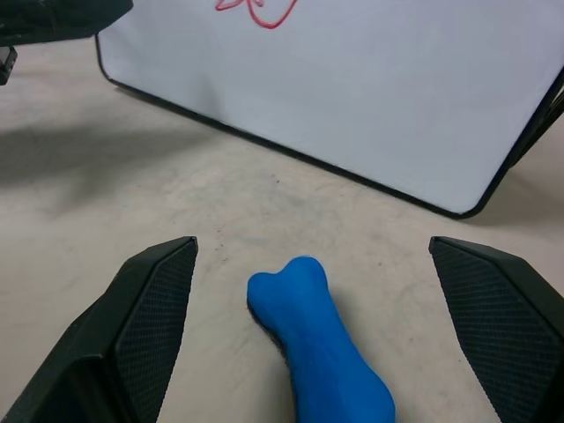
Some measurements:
**Question:** How far off is the eraser near [317, 345] from whoever took this picture? Round it.
**Answer:** 13 cm

**Question:** How much is the distance from the eraser near [317, 345] to pixel [28, 255]? Round it.
**Answer:** 14 cm

**Question:** From pixel [493, 236], how far is pixel [58, 209]? Round it.
**Answer:** 25 cm

**Question:** How far away from the viewer does pixel [493, 236] sit? Round it.
**Answer:** 21 cm

**Question:** Camera distance of pixel [84, 153]? Round it.
**Answer:** 23 cm

**Question:** Find the depth of pixel [435, 389]. Round it.
**Answer:** 14 cm

**Question:** Does pixel [277, 357] or pixel [28, 255] sit farther from the camera?
**Answer:** pixel [28, 255]

**Question:** Looking at this photo, what's the depth of pixel [255, 334]? Round it.
**Answer:** 15 cm

